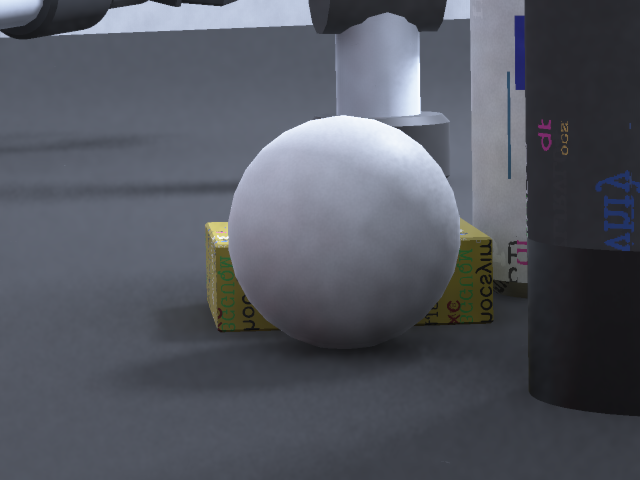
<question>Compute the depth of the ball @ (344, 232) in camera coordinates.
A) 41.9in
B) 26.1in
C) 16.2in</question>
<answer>B) 26.1in</answer>
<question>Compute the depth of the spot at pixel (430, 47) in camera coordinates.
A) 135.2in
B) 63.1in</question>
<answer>A) 135.2in</answer>
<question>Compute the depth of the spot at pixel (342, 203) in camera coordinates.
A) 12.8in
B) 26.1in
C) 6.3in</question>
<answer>B) 26.1in</answer>
